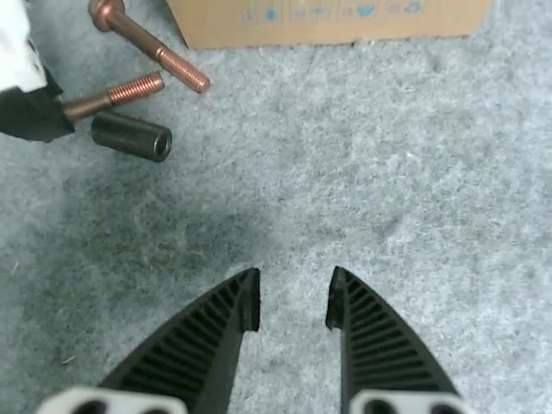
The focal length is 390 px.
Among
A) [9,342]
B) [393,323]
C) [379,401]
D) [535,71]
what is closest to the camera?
[379,401]

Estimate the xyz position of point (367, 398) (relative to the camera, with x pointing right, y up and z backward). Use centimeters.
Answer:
(1.5, -3.6, -7.4)

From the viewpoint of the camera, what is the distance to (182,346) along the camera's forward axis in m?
0.091

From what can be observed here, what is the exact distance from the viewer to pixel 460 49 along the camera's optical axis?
205 mm

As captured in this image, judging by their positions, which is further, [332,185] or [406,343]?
[332,185]

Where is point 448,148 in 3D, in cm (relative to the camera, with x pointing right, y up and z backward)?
(8.0, 2.9, -19.4)

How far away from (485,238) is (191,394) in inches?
6.08

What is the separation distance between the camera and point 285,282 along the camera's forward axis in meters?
0.182

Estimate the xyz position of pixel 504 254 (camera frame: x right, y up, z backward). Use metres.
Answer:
(0.101, -0.022, -0.181)

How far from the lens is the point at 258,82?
0.673 ft

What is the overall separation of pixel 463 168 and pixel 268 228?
10.0 cm

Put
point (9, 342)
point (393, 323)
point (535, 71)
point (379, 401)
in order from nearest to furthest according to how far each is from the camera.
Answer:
1. point (379, 401)
2. point (393, 323)
3. point (9, 342)
4. point (535, 71)

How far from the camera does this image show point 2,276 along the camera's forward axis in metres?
0.188

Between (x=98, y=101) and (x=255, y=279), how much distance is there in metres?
0.129

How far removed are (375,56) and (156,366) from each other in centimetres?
18.3

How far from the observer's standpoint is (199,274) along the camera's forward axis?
0.604 ft

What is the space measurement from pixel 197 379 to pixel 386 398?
0.127 ft

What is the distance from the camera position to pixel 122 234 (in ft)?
0.623

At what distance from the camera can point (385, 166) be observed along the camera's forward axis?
19.3 centimetres

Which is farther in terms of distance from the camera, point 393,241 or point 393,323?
point 393,241

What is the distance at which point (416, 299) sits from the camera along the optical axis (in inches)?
7.00

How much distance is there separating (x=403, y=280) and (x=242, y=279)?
9.0 cm

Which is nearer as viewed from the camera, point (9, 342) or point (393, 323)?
point (393, 323)
